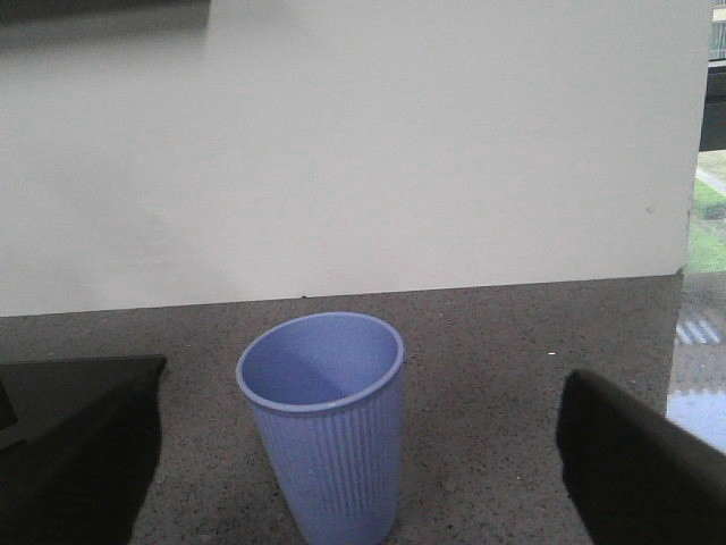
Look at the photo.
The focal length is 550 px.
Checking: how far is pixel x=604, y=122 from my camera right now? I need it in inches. 18.7 inches
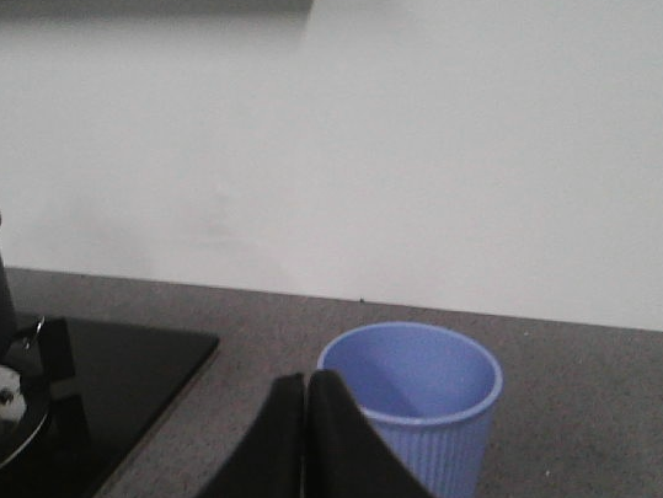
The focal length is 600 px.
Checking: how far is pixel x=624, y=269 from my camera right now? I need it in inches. 19.9 inches
